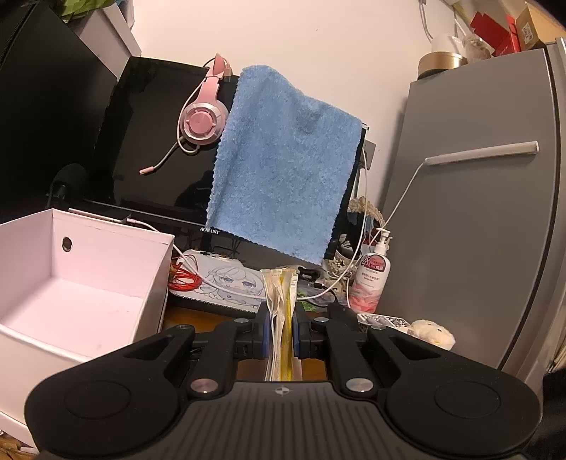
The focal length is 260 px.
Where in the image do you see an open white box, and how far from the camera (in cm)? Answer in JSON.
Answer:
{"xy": [70, 297], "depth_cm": 27.1}

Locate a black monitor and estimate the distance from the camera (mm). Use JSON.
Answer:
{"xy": [156, 152], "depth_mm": 460}

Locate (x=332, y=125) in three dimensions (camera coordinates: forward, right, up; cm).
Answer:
(55.4, 11.3, 28.1)

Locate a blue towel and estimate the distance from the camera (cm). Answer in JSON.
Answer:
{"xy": [283, 163], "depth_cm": 52.9}

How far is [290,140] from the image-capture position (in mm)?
523

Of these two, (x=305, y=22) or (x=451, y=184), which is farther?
(x=305, y=22)

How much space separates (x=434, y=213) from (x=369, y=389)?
22.07 inches

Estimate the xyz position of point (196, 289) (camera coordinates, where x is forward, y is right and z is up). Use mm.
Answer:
(386, -133, -65)

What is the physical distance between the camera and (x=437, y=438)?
0.122ft

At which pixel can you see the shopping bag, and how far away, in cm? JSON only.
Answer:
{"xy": [280, 318], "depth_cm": 12.1}

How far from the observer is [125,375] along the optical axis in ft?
0.185

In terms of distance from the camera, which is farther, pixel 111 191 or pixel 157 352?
pixel 111 191

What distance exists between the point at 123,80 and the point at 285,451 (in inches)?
25.38

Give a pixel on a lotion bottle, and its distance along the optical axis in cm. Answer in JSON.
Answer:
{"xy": [371, 276], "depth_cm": 54.0}

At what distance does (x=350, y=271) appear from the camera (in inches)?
23.93

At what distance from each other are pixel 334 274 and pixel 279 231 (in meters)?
0.182

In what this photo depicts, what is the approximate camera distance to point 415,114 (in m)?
0.598

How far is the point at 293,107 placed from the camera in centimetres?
50.4

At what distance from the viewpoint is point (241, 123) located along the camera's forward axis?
460mm

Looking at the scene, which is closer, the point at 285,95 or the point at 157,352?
the point at 157,352

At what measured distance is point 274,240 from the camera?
0.575m

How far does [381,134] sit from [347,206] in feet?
1.039
